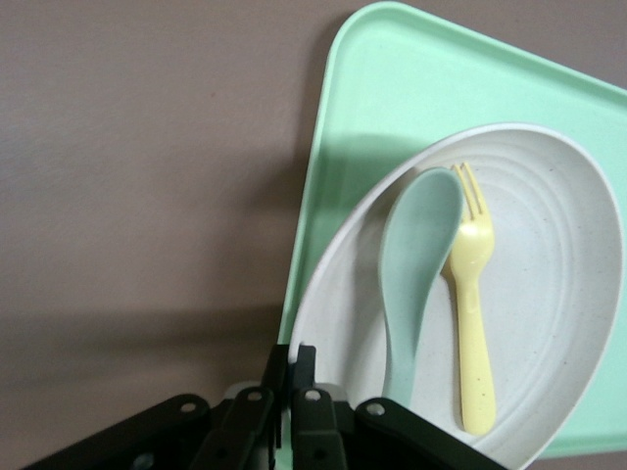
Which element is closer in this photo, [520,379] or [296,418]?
[296,418]

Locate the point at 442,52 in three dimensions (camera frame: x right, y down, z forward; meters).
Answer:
(0.069, -0.102, 0.205)

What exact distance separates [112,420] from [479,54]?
0.905 ft

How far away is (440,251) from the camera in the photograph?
0.18m

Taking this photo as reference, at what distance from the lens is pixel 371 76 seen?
0.642 feet

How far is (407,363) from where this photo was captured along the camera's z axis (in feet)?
0.61

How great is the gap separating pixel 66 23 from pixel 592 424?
0.44 metres

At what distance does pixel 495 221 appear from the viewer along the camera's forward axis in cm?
20.2

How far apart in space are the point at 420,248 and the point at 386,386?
71 millimetres

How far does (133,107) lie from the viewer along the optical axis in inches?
6.63

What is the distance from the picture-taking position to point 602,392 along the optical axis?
0.31 m

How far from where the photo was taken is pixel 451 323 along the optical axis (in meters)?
0.21

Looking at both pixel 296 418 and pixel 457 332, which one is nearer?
pixel 296 418

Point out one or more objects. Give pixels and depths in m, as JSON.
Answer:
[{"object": "fork", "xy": [473, 305], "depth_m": 0.202}, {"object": "plate", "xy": [558, 294], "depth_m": 0.225}, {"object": "spoon", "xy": [415, 264], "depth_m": 0.174}, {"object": "tray", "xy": [411, 78], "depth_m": 0.203}]

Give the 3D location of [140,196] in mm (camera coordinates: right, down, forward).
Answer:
(-82, -20, 176)

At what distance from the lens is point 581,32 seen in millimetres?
238

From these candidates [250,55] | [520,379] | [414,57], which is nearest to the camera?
[250,55]
